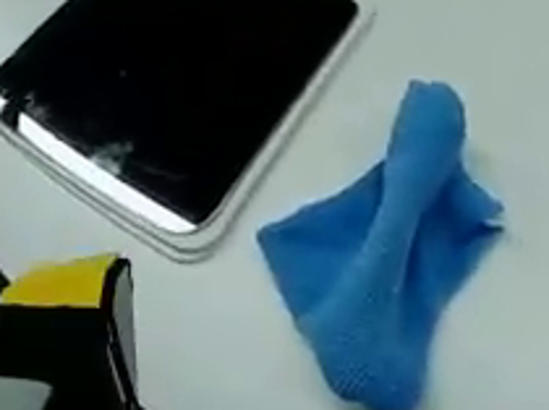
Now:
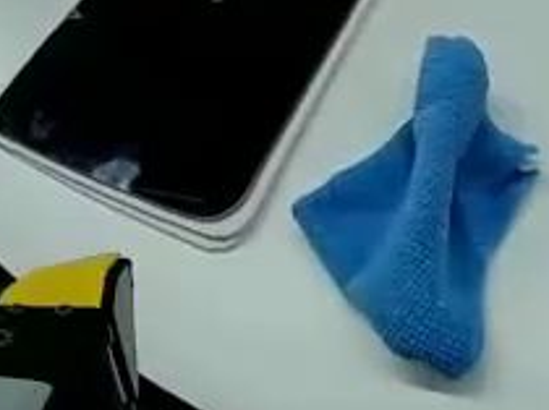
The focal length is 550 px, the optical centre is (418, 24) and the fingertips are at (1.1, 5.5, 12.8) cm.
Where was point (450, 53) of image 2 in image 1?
[429, 100]
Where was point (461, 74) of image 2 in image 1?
[437, 123]
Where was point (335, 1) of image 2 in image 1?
[329, 21]
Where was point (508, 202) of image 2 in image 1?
[468, 256]
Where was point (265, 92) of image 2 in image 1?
[249, 105]
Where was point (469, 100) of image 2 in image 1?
[441, 151]
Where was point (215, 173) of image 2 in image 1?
[191, 182]
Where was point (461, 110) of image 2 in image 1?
[431, 162]
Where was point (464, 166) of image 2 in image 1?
[427, 218]
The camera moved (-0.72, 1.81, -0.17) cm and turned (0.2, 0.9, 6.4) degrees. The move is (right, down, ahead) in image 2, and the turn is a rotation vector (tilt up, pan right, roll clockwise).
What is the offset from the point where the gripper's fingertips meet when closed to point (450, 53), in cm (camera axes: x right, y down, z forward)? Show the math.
Same point in image 1: (429, 100)
Lens distortion: small
Corrected for the turn = (429, 100) rotated by (-0.2, -0.9, -6.4) degrees = (429, 101)
Disparity in y = 101 − 53 = 48 px
Pixels from centre = 101 − 24 = 77 px
Depth = (focal length × move down − pixels from centre × move ahead) / disparity = (550 × 1.81 − 77 × (-0.17)) / 48 = (995.5 − (-13.09)) / 48 = 1008.59 / 48 = 21.0 cm
Right of the camera = (x − centre x) × depth / focal length = (450 − 418) × 21.0 / 550 = 1.2 cm
Down from the camera = (y − centre y) × depth / focal length = (53 − 24) × 21.0 / 550 = 1.1 cm
Offset = (right, down, depth) − fingertips = (1.2, 1.1, 21.0) − (1.1, 5.5, 12.8) = (0.1, -4.4, 8.2) cm
Between the fingers? no
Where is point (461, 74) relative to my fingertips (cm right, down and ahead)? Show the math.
Same point in image 1: (437, 123)
Lens distortion: small
Corrected for the turn = (437, 123) rotated by (-0.2, -0.9, -6.4) degrees = (439, 123)
Disparity in y = 123 − 74 = 49 px
Pixels from centre = 123 − 24 = 99 px
Depth = (focal length × move down − pixels from centre × move ahead) / disparity = (550 × 1.81 − 99 × (-0.17)) / 49 = (995.5 − (-16.83)) / 49 = 1012.33 / 49 = 20.7 cm
Right of the camera = (x − centre x) × depth / focal length = (461 − 418) × 20.7 / 550 = 1.6 cm
Down from the camera = (y − centre y) × depth / focal length = (74 − 24) × 20.7 / 550 = 1.9 cm
Offset = (right, down, depth) − fingertips = (1.6, 1.9, 20.7) − (1.1, 5.5, 12.8) = (0.5, -3.6, 7.9) cm
Between the fingers? no
